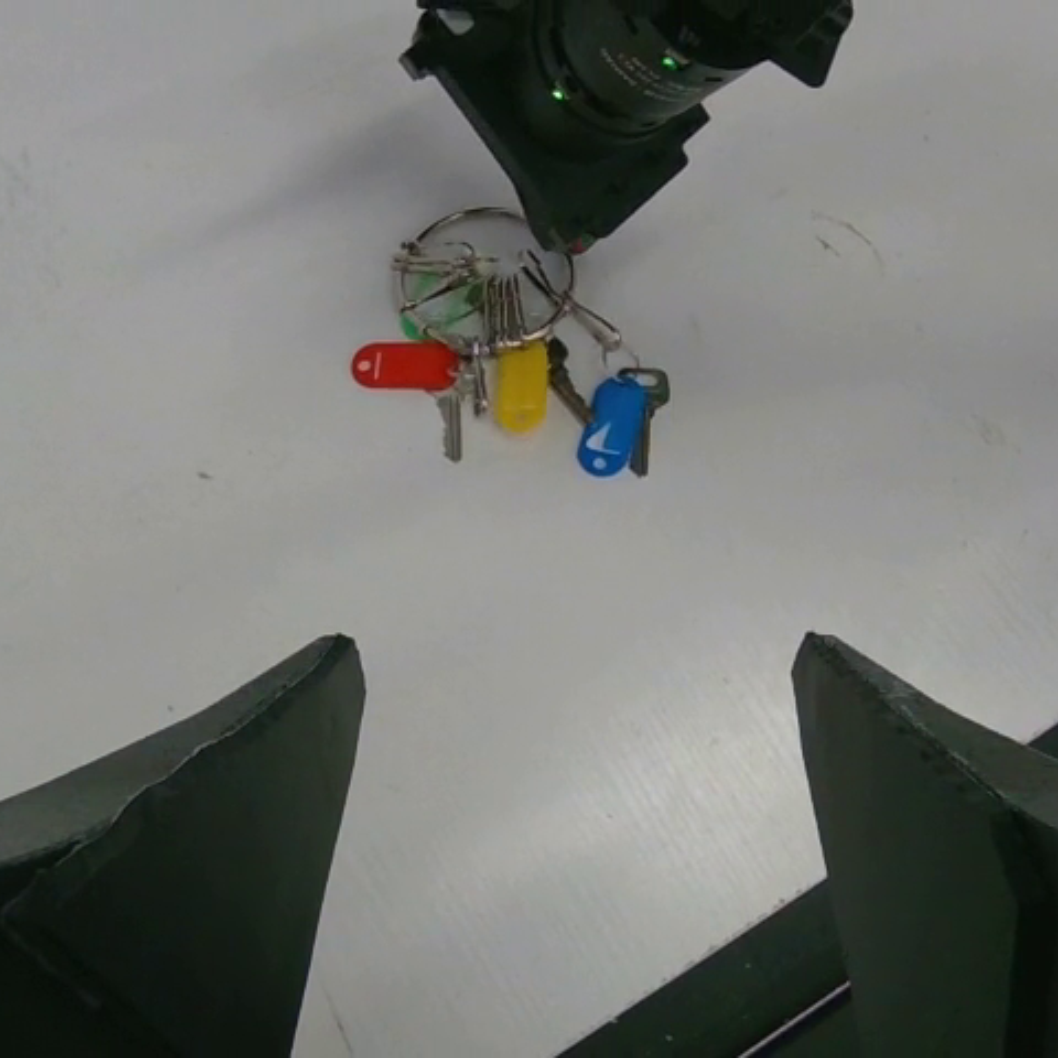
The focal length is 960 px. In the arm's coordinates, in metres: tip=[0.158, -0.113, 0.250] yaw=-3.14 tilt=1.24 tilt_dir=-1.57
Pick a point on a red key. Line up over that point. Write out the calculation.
Red key: pixel (397, 364)
Where the gripper would land: (587, 804)
Error right in the image ≈ -0.087 m
Error up in the image ≈ 0.189 m
Image right, in the arm's axes = (cos(yaw), sin(yaw)) = (cos(-3.14), sin(-3.14)) = (-1.000, -0.002)
Image up, in the arm's axes = (-sin(yaw), cos(yaw)) = (0.002, -1.000)
Move = error right * image right + error up * image up = -0.087 * (-1.000, -0.002) + 0.189 * (0.002, -1.000) = (0.087, -0.189) m
Target = tip + move = (0.158, -0.113) + (0.087, -0.189) = (0.245, -0.302) m
Length of the move = sqrt(0.087^2 + (-0.189)^2) = 0.208 m
Lined up before moving (within 0.02 m)? 0.208 >= 0.02, so no
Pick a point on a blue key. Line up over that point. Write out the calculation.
Blue key: pixel (618, 406)
Where the gripper would land: (587, 804)
Error right in the image ≈ 0.012 m
Error up in the image ≈ 0.168 m
Image right, in the arm's axes = (cos(yaw), sin(yaw)) = (cos(-3.14), sin(-3.14)) = (-1.000, -0.002)
Image up, in the arm's axes = (-sin(yaw), cos(yaw)) = (0.002, -1.000)
Move = error right * image right + error up * image up = 0.012 * (-1.000, -0.002) + 0.168 * (0.002, -1.000) = (-0.012, -0.168) m
Target = tip + move = (0.158, -0.113) + (-0.012, -0.168) = (0.146, -0.281) m
Length of the move = sqrt((-0.012)^2 + (-0.168)^2) = 0.168 m
Lined up before moving (within 0.02 m)? 0.168 >= 0.02, so no
